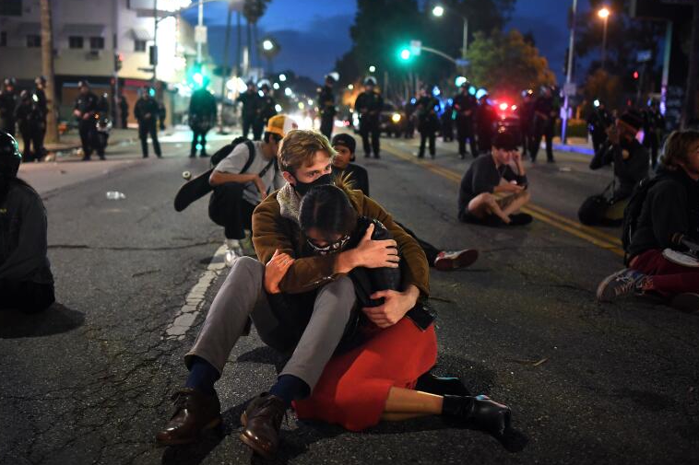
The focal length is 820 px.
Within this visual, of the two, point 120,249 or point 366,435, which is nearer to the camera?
point 366,435

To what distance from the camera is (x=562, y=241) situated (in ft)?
29.1

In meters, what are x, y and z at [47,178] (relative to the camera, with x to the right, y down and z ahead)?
(-6.04, -1.09, 16.46)

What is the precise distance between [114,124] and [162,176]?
36.9 m

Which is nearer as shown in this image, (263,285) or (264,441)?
(264,441)

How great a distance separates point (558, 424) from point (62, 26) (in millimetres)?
63342

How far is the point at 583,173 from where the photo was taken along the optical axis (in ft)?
61.4

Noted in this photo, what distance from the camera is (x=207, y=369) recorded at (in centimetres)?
347

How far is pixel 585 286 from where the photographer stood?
6.64 metres

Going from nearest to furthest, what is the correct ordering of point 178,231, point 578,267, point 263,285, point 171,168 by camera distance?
point 263,285 < point 578,267 < point 178,231 < point 171,168

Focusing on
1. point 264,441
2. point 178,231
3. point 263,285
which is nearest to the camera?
point 264,441

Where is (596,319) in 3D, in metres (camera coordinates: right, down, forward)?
(1.68, 0.59, 5.62)

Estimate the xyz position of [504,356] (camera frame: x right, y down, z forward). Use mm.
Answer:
(888, 711, 4712)

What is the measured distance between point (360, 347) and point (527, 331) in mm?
1911

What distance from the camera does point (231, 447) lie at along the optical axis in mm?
3421

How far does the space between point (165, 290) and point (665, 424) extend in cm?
391

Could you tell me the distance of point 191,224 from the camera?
987 cm

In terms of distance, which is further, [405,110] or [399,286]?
[405,110]

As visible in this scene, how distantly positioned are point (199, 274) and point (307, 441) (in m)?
3.67

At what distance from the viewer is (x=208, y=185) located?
301 inches

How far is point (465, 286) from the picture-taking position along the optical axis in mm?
6629

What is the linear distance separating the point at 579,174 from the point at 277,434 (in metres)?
16.3

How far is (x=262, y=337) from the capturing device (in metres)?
4.07
